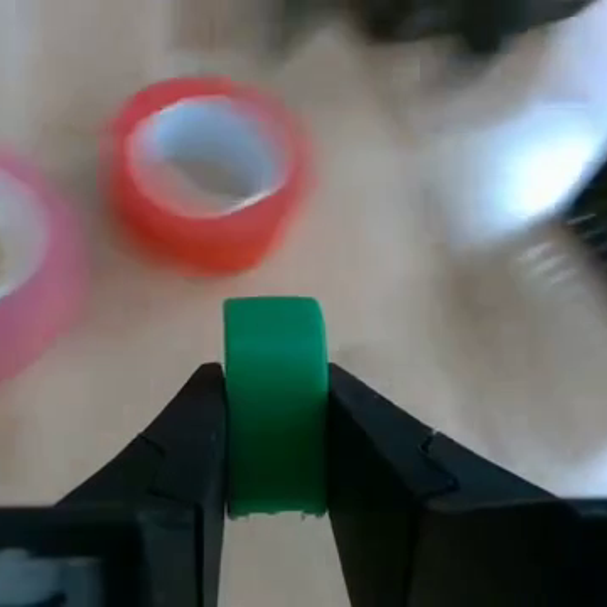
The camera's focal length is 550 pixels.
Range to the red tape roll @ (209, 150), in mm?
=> Somewhere near 189 mm.
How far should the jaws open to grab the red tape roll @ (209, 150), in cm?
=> About 5.8 cm across.
